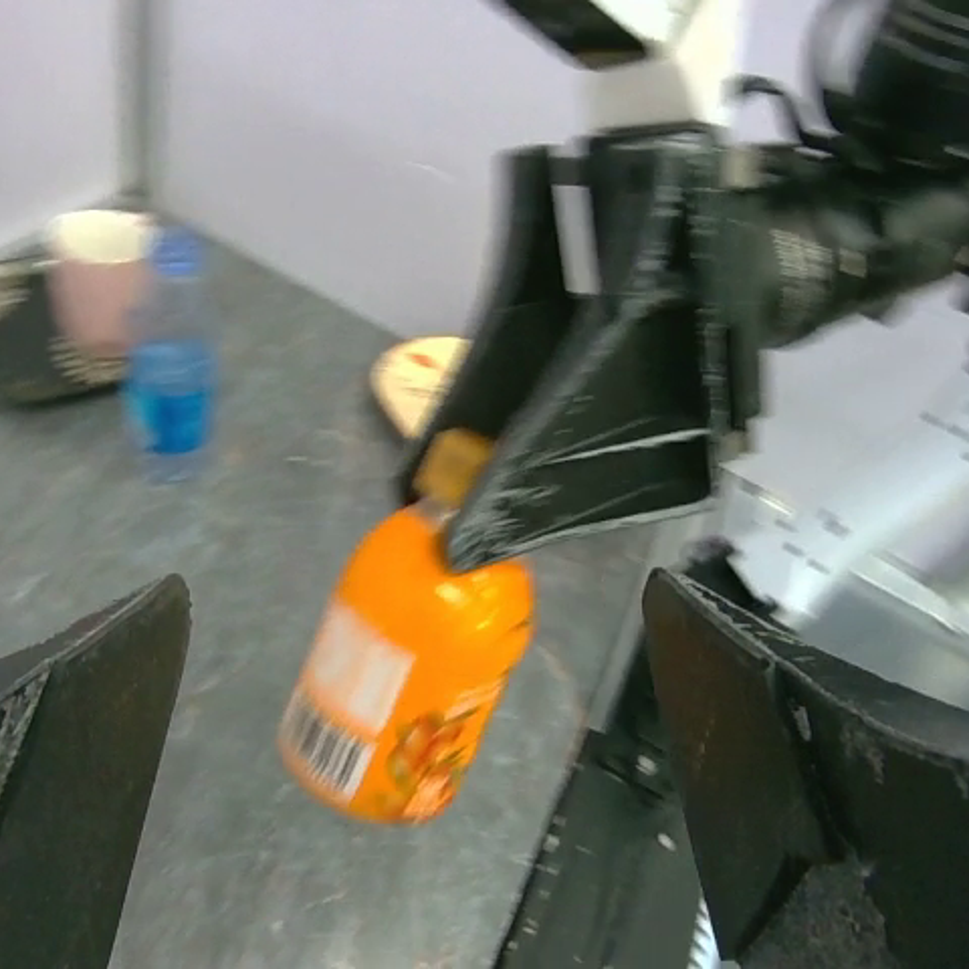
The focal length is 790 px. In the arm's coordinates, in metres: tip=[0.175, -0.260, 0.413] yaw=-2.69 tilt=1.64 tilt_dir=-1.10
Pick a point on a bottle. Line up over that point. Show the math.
Bottle: at (418, 647)
Where the gripper would land: below the picture
Offset right in the picture ≈ 0.017 m
Offset up in the picture ≈ 0.033 m
Picture right, in the arm's axes = (cos(yaw), sin(yaw)) = (cos(-2.69), sin(-2.69)) = (-0.900, -0.436)
Picture up, in the arm's axes = (-sin(yaw), cos(yaw)) = (0.436, -0.900)
Move = offset right · picture right + offset up · picture up = 0.017 · (-0.900, -0.436) + 0.033 · (0.436, -0.900) = (-0.001, -0.037) m
Goal = tip + move = (0.175, -0.260) + (-0.001, -0.037) = (0.174, -0.297) m
Distance to move = √((-0.001)² + (-0.037)²) = 0.037 m
Lined up before the move (within 0.02 m)? 0.037 ≥ 0.02, so no
